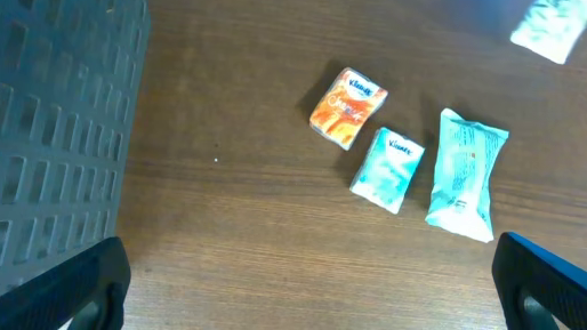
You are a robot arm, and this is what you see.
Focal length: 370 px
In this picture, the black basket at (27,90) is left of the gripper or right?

The black basket at (27,90) is positioned to the gripper's left.

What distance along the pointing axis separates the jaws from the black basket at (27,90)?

Measured along the approach axis, the fingertips are short of the black basket at (27,90) by 0.136 metres.

